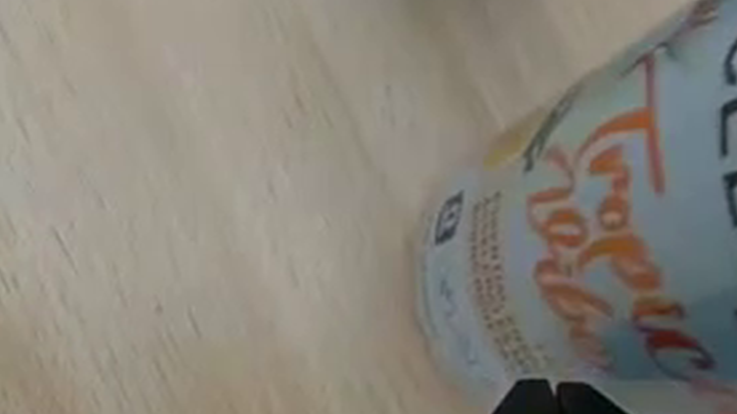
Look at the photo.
<question>For this image, determine the depth of pixel (214,92). [inches]</question>
<answer>Approximately 6.2 in.</answer>
<question>What's the 3D distance pixel (388,367) to pixel (516,332) (inches)?</question>
<answer>Just about 1.4 in.</answer>
<question>In this image, is pixel (78,68) over 2.8 in away from the camera? Answer yes or no.</question>
<answer>Yes</answer>
<question>quick q: pixel (182,132) under 2.8 in from the cam? Answer yes or no.</question>
<answer>No</answer>
